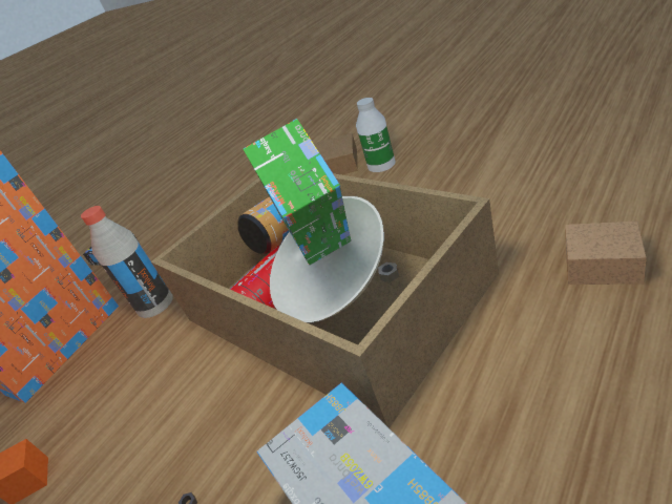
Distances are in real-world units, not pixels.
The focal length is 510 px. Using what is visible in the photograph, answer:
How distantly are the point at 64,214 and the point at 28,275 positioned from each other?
0.58m

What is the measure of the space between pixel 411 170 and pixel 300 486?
638 millimetres

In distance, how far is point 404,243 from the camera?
0.74 meters

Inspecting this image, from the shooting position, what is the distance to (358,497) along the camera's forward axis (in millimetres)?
409

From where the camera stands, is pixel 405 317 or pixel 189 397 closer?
pixel 405 317

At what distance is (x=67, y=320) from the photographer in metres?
0.79

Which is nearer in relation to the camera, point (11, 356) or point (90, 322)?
point (11, 356)

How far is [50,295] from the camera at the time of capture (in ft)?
2.49

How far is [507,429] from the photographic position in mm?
498

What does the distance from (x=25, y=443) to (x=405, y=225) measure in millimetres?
552

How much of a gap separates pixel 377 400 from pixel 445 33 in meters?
1.29

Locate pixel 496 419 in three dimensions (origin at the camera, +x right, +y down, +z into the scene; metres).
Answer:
(0.161, 0.169, 0.510)

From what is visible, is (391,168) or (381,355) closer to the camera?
(381,355)

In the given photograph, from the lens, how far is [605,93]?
0.95 meters

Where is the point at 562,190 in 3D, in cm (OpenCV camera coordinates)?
(34.1, -9.3, 76.4)

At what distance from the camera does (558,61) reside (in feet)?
3.67

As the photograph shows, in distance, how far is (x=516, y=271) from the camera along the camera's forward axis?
661 millimetres
